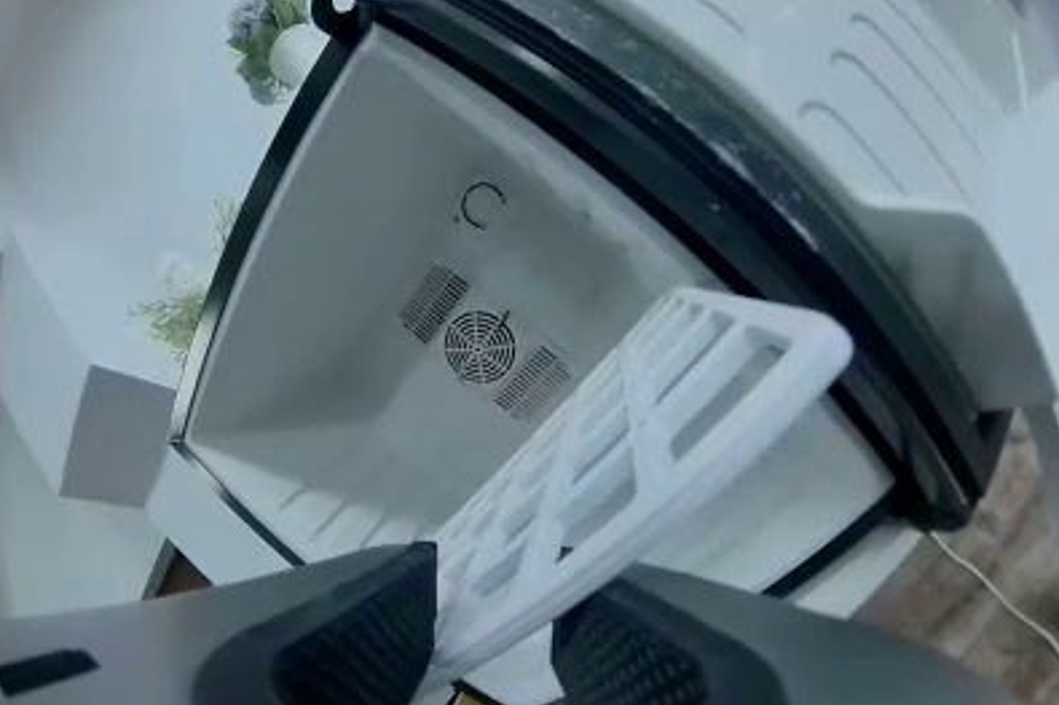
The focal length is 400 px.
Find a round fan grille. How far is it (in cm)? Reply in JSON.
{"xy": [478, 344], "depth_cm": 43.2}
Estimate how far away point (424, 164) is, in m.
0.316
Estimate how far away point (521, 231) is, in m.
0.391
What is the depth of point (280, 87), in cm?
41.1
